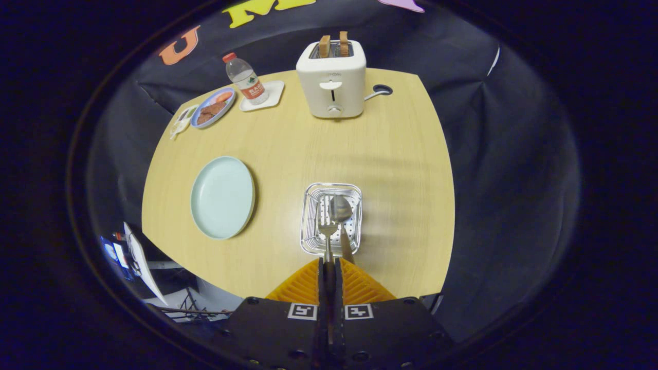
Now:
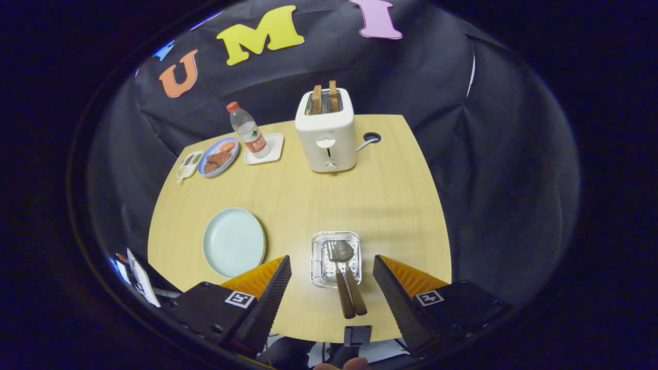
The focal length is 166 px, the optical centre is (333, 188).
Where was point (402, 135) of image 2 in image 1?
[416, 93]
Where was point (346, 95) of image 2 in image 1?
[357, 45]
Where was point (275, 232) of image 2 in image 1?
[266, 182]
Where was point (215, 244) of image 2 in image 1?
[203, 200]
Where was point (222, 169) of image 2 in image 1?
[215, 118]
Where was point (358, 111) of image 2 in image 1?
[369, 63]
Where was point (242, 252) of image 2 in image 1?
[230, 206]
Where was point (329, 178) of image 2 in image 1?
[331, 124]
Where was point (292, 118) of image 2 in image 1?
[294, 64]
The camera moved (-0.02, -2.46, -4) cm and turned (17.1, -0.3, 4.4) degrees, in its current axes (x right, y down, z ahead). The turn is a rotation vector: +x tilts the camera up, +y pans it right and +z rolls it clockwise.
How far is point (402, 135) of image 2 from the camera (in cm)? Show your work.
In image 1: (416, 93)
Lens distortion: too large to triangulate
Estimated depth: about 50.6 cm
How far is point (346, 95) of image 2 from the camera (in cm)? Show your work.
In image 1: (357, 45)
Lens distortion: too large to triangulate
Estimated depth: about 35.9 cm
